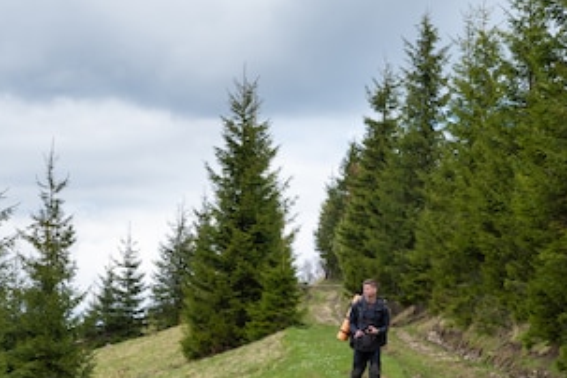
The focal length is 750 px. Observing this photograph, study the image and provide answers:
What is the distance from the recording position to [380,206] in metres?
60.0

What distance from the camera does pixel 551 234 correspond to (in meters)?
27.8

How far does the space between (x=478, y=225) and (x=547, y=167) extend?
11.1 meters

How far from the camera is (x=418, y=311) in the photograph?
58030 millimetres

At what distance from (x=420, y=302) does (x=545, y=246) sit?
28.8 metres

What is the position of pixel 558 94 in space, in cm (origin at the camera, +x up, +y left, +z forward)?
(390, -1133, 2978)

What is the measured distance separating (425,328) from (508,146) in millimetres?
17299

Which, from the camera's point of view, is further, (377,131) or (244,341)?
(377,131)

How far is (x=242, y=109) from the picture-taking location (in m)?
48.4

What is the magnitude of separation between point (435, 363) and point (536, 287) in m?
8.06

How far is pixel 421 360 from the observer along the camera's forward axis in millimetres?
35063

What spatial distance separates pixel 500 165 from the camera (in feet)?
125

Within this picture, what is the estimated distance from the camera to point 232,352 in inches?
1483

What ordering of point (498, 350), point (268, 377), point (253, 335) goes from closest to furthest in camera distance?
1. point (268, 377)
2. point (498, 350)
3. point (253, 335)

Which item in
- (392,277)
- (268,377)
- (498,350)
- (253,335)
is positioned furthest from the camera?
(392,277)

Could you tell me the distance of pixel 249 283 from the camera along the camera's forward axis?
45.4 metres

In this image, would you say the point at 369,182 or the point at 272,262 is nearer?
the point at 272,262

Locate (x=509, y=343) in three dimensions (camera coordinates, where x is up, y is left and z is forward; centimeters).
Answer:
(-753, -1101, 3536)

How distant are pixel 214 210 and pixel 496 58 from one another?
22.1 m

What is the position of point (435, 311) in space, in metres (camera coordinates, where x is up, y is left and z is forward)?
(-8.60, -10.63, 51.46)

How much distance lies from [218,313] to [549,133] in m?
23.5

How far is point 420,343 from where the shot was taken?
44.2m

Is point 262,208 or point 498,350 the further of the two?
point 262,208
